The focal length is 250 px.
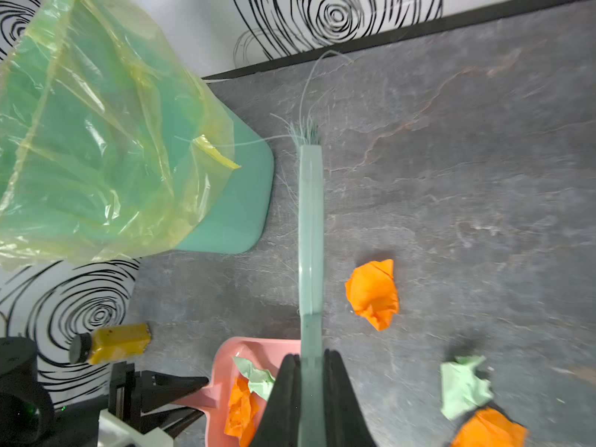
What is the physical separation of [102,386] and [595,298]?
2.827 feet

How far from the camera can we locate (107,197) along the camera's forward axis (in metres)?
0.21

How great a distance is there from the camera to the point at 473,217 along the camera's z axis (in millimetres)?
247

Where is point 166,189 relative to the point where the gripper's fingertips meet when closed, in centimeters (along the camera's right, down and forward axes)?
(-12.5, -8.0, 14.4)

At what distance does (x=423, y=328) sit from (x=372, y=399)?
0.09 meters

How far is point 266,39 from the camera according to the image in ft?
1.52

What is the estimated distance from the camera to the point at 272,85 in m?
0.45

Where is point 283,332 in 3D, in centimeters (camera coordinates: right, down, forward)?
(-1.9, 13.8, 34.1)

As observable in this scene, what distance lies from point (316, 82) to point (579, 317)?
15.94 inches

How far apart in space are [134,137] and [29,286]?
1.627 ft

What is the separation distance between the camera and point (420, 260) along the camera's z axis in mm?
267

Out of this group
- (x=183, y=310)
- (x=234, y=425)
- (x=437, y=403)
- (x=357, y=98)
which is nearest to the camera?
(x=437, y=403)

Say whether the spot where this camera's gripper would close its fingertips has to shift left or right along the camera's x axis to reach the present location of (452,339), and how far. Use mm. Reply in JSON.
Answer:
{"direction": "right", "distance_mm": 149}

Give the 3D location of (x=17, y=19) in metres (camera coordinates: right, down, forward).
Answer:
(-0.463, -0.318, 0.437)

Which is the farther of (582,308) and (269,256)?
(269,256)

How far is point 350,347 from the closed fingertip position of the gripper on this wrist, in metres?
0.22

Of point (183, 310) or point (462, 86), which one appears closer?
point (462, 86)

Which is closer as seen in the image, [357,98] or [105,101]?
[105,101]

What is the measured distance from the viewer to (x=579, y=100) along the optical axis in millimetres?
220

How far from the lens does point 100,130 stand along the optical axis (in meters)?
0.20

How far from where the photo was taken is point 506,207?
0.769 ft

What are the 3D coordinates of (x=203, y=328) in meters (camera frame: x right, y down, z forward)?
(-0.156, 0.163, 0.425)

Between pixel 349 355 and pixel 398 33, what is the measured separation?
40.5 cm

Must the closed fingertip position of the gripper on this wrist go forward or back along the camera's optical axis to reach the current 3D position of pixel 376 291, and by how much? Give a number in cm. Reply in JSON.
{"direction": "forward", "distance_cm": 18.0}

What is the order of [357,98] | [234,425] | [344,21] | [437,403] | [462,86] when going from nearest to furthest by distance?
[437,403] → [462,86] → [234,425] → [357,98] → [344,21]

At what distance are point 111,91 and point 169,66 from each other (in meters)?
0.06

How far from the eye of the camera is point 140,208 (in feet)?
0.75
